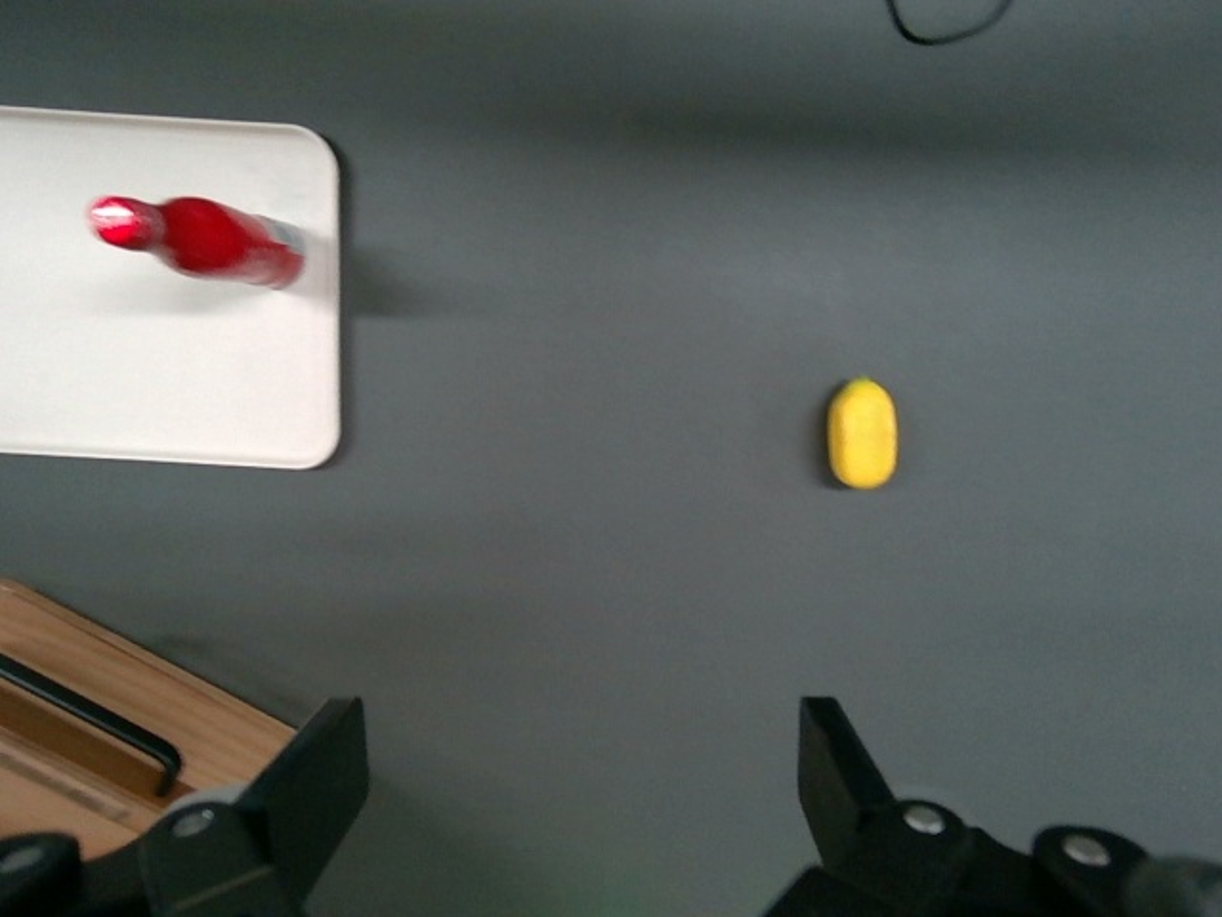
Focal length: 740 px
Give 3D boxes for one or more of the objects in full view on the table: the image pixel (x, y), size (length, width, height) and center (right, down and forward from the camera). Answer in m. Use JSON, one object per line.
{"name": "yellow oval object", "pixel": [862, 438], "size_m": [0.081, 0.048, 0.048], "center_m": [0.195, -0.022, 0.581]}

